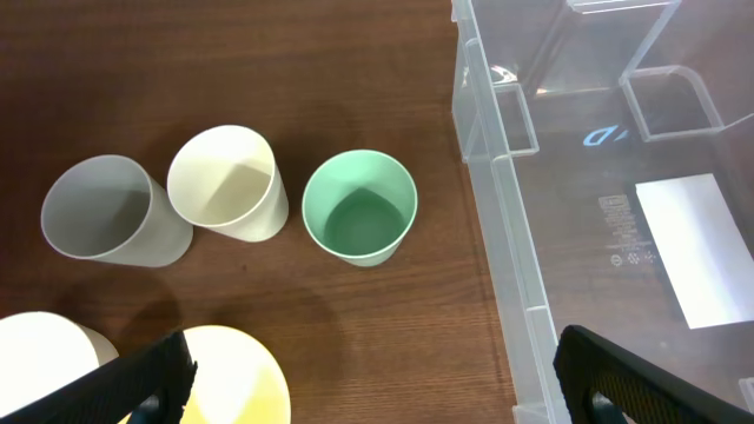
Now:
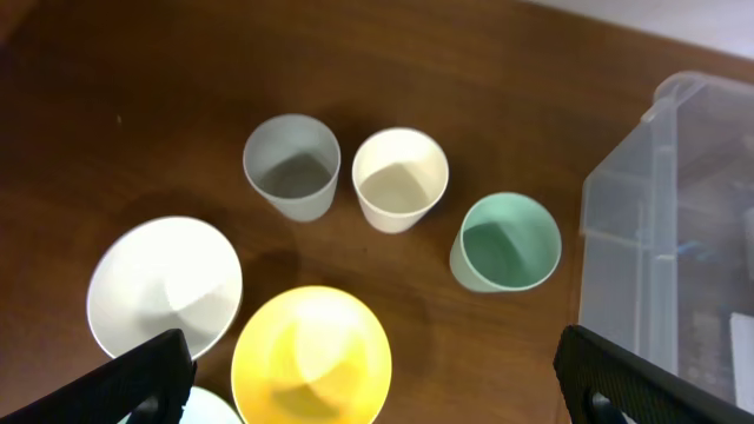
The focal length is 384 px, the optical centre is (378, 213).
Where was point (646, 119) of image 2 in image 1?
[454, 20]
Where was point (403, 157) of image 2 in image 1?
[238, 156]
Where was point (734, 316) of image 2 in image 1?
[639, 187]
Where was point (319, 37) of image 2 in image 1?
[132, 64]
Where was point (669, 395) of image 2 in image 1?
on the gripper
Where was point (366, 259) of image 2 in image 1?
[248, 277]
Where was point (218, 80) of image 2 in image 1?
[34, 150]
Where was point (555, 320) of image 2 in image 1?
[463, 262]
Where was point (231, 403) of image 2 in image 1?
out of view
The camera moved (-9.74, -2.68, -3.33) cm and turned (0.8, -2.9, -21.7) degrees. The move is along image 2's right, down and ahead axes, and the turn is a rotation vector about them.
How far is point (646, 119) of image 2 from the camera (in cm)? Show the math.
In image 1: (454, 20)
Lens distortion: small
Corrected for the turn = (454, 20) rotated by (-0.8, 2.9, 21.7) degrees = (539, 69)
Shift in x = 539 - 646 = -107 px
Pixels from centre = 539 - 378 = 161 px
Depth = (focal length * move right - pixels from centre * move ahead) / shift = (384 * (-9.74) - 161 * (-3.33)) / (-107) = (-3740.16 - (-536.13)) / (-107) = -3204.03 / (-107) = 29.9 cm
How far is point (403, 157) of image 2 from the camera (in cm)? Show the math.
In image 1: (238, 156)
Lens distortion: small
Corrected for the turn = (238, 156) rotated by (-0.8, 2.9, 21.7) degrees = (289, 119)
Shift in x = 289 - 403 = -114 px
Pixels from centre = 289 - 378 = -89 px
Depth = (focal length * move right - pixels from centre * move ahead) / shift = (384 * (-9.74) - (-89) * (-3.33)) / (-114) = (-3740.16 - 296.37) / (-114) = -4036.53 / (-114) = 35.4 cm
